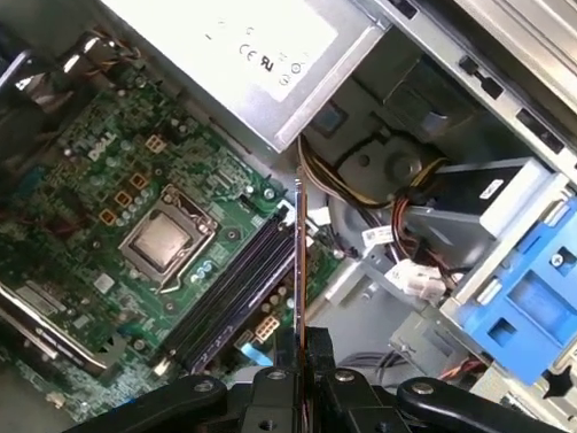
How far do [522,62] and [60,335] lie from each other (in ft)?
0.969

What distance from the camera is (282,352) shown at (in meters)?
0.145

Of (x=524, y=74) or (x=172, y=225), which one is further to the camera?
(x=172, y=225)

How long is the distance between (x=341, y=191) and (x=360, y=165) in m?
0.030

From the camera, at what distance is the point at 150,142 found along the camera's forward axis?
0.338 metres

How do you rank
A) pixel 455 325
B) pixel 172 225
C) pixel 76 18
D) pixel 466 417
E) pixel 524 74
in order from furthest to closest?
pixel 172 225
pixel 76 18
pixel 455 325
pixel 524 74
pixel 466 417

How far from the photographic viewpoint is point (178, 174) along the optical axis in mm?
348

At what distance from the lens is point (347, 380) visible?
0.120 meters

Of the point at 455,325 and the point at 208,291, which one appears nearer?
the point at 455,325

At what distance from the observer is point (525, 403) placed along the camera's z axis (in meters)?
0.226

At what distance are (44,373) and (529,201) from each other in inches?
13.88

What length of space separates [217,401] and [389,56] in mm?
221

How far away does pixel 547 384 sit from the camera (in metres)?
0.227

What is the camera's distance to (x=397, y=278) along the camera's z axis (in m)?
0.262

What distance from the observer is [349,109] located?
0.366 m

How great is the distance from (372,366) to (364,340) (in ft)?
0.072

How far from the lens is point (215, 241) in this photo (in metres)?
0.354

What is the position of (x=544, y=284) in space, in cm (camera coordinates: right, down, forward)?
(11.8, 3.1, 21.5)

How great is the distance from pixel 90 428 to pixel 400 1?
201 millimetres

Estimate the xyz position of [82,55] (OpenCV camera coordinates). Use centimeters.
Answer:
(-14.1, -11.0, 29.8)

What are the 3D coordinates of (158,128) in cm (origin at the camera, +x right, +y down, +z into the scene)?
(-10.1, -6.9, 34.5)

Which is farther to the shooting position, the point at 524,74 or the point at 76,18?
the point at 76,18

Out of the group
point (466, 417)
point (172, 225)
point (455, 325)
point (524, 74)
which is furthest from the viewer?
point (172, 225)
